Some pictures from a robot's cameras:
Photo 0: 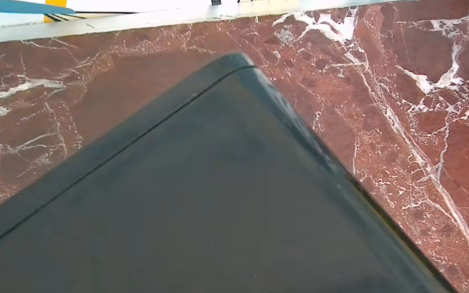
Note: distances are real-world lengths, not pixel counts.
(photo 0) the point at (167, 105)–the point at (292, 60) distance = 28.2cm
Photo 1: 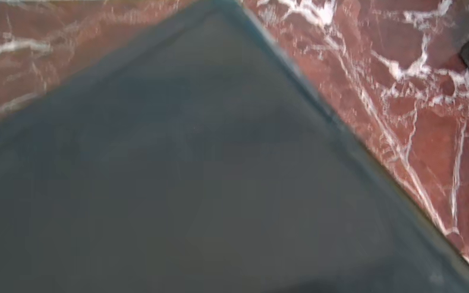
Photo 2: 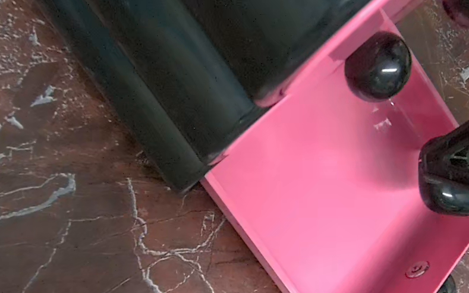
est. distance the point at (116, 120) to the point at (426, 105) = 21.3cm
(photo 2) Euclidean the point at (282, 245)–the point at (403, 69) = 11.7cm
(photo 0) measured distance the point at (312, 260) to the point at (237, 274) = 2.6cm
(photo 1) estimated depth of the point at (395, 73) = 45.7cm
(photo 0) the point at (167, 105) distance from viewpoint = 14.2cm
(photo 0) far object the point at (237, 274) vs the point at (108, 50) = the point at (108, 50)
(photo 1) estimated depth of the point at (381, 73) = 45.0cm
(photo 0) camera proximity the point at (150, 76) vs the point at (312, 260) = the point at (312, 260)
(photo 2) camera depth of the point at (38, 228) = 21.5cm
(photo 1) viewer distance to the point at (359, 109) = 42.0cm
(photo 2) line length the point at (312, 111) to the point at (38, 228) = 18.9cm
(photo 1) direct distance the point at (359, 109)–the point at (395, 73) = 7.3cm
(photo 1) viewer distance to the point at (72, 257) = 11.5cm
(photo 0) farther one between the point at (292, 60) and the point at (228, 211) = the point at (292, 60)
